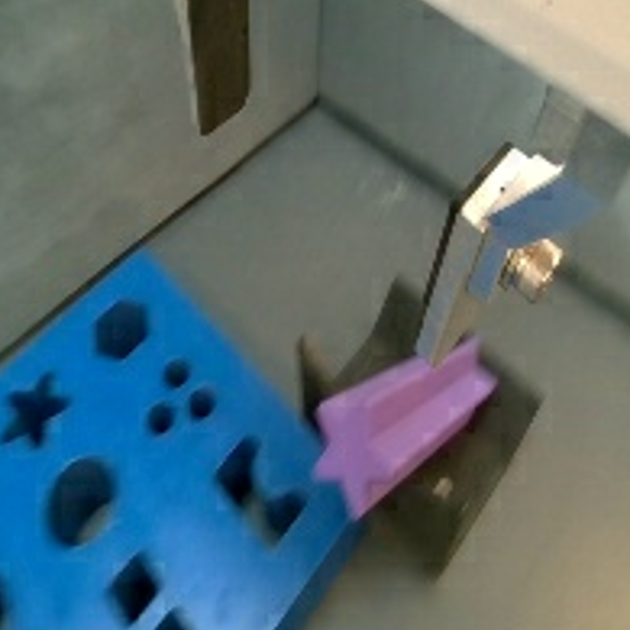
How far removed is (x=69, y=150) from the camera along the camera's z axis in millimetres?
426

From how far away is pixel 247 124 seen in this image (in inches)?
20.11

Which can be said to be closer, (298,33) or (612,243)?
(612,243)

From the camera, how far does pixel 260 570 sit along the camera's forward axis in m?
0.27

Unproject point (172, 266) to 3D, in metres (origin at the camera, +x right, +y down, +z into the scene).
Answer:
(-0.129, -0.033, 0.451)

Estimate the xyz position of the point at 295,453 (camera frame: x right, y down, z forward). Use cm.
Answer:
(-1.2, 6.3, 30.5)

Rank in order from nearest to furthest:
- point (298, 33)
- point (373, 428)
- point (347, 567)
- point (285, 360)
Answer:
point (373, 428), point (347, 567), point (285, 360), point (298, 33)

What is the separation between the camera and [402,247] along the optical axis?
0.45m

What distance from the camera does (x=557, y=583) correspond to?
1.034 feet

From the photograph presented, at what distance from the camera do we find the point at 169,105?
47.0 centimetres

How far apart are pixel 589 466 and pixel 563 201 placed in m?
0.31

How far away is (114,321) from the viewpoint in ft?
1.22

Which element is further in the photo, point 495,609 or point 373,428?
point 495,609

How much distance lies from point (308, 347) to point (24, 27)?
325 mm

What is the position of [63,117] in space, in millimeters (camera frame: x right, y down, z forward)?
(-218, -128, 423)

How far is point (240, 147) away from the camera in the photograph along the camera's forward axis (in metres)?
0.51

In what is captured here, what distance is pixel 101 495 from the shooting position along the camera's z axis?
331 mm

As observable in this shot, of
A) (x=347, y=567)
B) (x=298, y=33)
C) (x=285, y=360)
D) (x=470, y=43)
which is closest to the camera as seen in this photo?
(x=347, y=567)

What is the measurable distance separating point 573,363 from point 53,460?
0.37 m

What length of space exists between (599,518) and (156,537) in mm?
276

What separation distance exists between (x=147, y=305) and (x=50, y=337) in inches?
2.79

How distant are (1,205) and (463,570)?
0.41 meters
